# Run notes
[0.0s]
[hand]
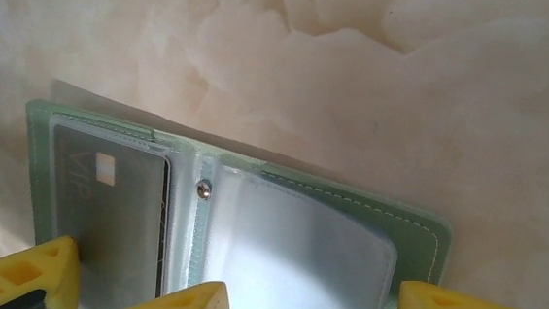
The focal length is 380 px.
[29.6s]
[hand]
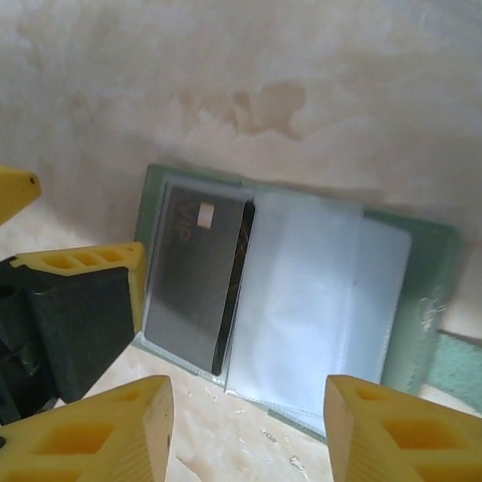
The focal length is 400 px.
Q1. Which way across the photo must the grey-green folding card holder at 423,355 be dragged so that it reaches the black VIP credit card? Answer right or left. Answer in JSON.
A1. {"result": "left"}

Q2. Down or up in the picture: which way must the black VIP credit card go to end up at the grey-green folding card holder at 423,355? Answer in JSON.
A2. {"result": "down"}

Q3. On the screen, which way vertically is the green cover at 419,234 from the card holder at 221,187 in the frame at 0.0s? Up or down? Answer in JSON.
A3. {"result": "down"}

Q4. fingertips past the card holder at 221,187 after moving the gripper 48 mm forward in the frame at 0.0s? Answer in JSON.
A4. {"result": true}

